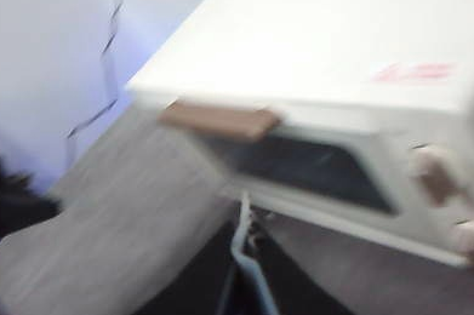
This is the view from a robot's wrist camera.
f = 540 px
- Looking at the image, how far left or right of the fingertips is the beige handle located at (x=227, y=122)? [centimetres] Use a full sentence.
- The sideways correction needed to align the end effector with the beige handle located at (x=227, y=122) is 1.1 cm to the left.
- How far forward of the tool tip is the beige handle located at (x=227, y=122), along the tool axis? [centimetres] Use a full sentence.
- Along where the gripper points, the separation between its tips and the beige handle located at (x=227, y=122) is 25.4 cm.
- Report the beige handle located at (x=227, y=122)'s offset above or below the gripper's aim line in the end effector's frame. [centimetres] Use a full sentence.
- The gripper's vertical error to the beige handle located at (x=227, y=122), expressed in its own frame, is 6.7 cm down.
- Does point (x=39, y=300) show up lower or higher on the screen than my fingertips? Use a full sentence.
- Point (x=39, y=300) is lower in the 2D image.
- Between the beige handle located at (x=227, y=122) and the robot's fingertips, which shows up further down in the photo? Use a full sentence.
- In the photo, the robot's fingertips appear further down.
